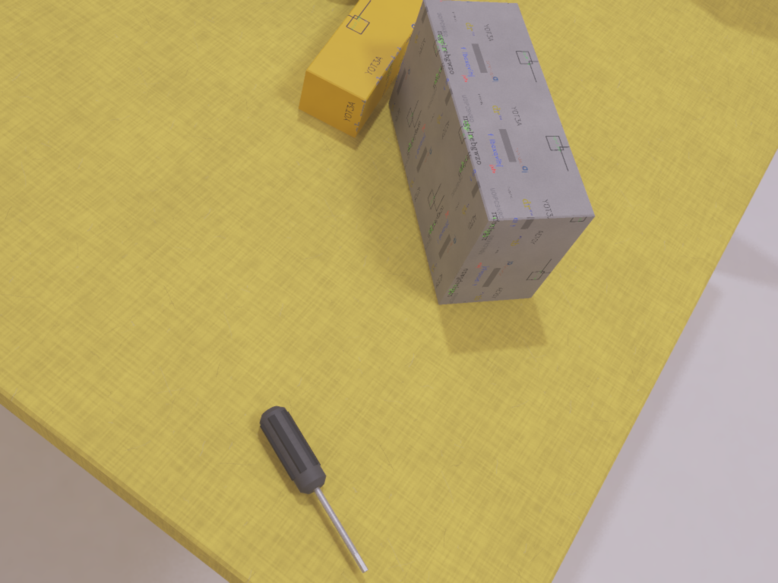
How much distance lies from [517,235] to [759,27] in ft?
1.413

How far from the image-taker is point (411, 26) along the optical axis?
577mm

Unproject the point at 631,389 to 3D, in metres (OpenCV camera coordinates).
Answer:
(0.153, 0.062, 0.520)

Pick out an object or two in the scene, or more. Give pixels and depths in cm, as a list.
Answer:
- box [485,153]: 45.7 cm

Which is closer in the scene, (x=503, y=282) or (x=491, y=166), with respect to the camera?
(x=491, y=166)

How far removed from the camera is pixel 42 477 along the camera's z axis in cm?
101.8

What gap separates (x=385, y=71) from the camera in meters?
0.551

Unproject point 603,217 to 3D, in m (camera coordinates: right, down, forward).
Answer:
(0.152, -0.052, 0.584)

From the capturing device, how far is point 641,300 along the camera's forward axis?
0.556m

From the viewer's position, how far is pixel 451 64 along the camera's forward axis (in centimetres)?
48.5

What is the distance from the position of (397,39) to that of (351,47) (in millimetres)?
36

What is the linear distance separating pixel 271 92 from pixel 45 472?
672 millimetres

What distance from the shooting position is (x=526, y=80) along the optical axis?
49.3cm

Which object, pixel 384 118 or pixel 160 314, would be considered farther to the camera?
pixel 384 118

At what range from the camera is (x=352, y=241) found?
52.6cm

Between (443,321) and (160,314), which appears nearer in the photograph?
(160,314)

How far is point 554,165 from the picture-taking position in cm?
46.5

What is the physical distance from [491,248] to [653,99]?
0.908ft
